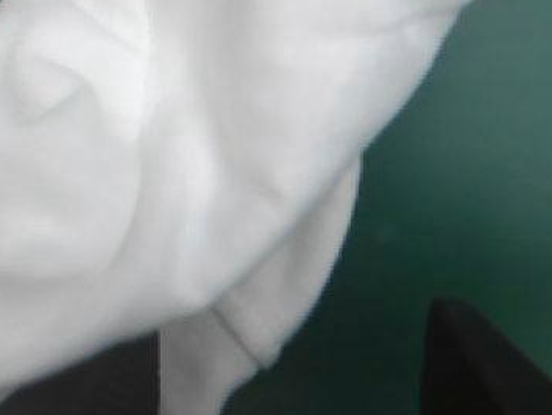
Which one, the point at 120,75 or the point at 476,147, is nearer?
the point at 120,75

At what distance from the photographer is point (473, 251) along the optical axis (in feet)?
0.464

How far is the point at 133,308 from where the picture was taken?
0.331 feet

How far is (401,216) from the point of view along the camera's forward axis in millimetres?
142

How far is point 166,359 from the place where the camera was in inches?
5.13

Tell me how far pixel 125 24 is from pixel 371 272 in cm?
6.4

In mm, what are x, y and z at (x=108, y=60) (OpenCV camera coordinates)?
(-24, -21, 110)

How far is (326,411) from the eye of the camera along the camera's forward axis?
14.9 cm

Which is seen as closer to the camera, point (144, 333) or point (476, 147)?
point (144, 333)

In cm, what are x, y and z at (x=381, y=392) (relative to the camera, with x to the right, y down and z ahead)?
(2.0, 3.4, 14.7)

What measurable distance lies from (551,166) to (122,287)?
8.0cm

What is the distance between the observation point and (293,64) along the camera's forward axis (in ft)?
0.320

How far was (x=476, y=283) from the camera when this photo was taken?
14.2 cm

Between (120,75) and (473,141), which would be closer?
(120,75)

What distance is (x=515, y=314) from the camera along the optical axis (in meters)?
0.143

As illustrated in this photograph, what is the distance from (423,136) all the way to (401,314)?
33 millimetres

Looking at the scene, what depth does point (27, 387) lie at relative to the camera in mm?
92

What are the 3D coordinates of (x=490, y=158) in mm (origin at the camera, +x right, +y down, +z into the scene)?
(39, -9, 138)

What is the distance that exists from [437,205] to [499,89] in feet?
0.077

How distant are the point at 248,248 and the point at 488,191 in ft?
0.187
